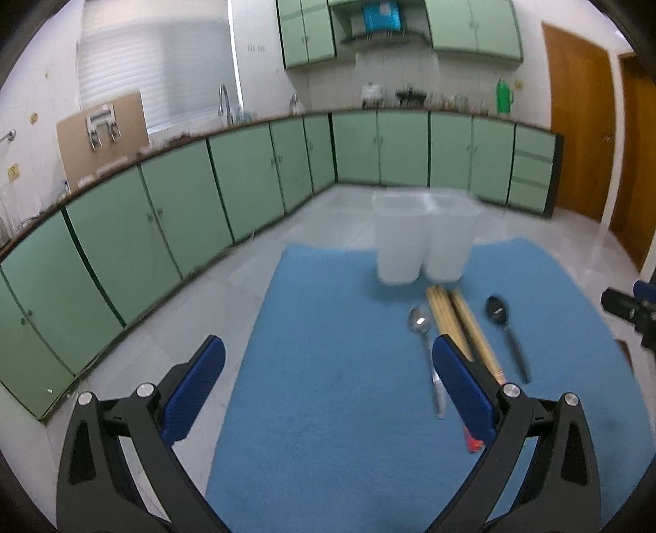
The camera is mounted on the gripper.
(1) At which pixel can you see the blue mat, and how far away, in millimetres? Format: JSON
Solution: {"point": [336, 368], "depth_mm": 265}
(2) Is a white two-compartment holder visible? Format: JSON
Solution: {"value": true}
(3) Estimate the real-world distance between the silver spoon near (438, 401) and the spot at pixel (447, 433). Give it in millimetres. Roughly is fine. Format: JSON
Solution: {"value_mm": 37}
(4) Is a black spoon in the frame? Format: JSON
Solution: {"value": true}
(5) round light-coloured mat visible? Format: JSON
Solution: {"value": false}
